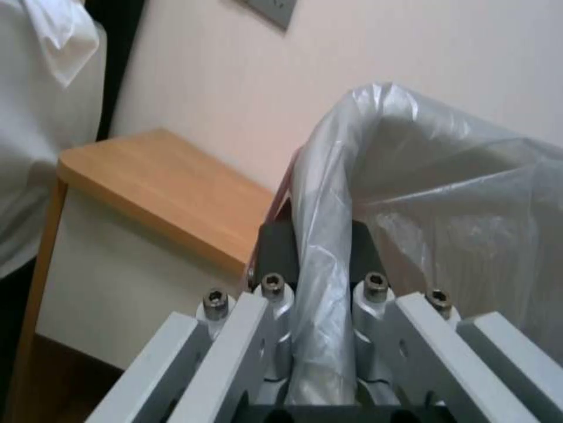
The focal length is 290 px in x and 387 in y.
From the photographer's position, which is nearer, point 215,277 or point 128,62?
point 215,277

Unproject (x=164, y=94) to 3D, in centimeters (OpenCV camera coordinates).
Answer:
(-23.8, -17.7, 57.9)

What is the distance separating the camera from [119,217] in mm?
289

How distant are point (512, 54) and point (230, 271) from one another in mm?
712

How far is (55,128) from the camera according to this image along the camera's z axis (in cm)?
37.6

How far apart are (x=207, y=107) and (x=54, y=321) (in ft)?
1.276

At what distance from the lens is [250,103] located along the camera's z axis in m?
0.597

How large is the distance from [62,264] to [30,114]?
14.1cm

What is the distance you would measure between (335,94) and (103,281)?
495 mm

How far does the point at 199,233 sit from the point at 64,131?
264 millimetres

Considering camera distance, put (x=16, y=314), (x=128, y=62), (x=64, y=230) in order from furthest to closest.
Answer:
(x=128, y=62) → (x=16, y=314) → (x=64, y=230)

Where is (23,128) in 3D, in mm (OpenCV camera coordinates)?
(-288, -68, 315)

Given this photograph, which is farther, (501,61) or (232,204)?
(501,61)

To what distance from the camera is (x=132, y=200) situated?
278 mm

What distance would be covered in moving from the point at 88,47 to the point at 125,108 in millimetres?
223

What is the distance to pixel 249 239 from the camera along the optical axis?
0.353 metres

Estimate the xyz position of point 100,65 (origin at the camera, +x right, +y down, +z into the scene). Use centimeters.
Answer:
(-31.0, -18.7, 48.4)

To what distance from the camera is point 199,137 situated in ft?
1.975

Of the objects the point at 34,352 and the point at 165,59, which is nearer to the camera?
the point at 34,352

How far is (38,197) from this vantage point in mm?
365

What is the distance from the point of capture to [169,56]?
0.566 meters

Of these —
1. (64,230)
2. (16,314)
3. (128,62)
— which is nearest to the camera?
(64,230)

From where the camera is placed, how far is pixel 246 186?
558mm
